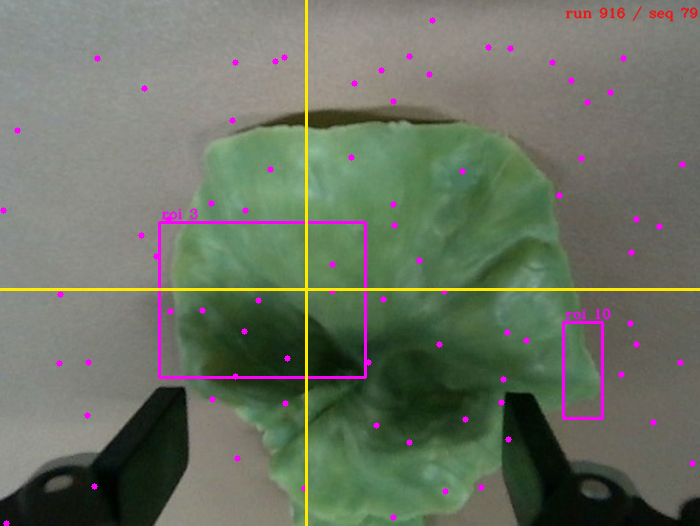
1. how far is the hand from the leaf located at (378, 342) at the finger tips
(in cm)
4.1
